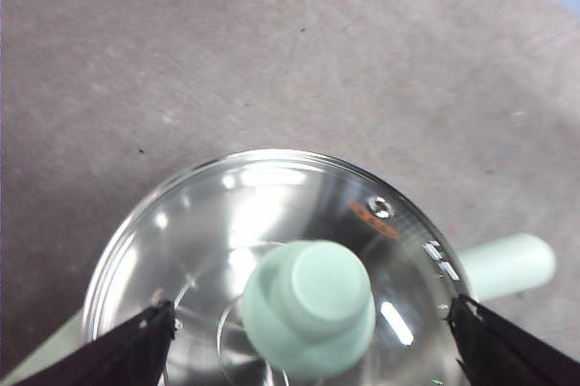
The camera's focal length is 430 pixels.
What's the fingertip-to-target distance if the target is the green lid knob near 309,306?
0.5 inches
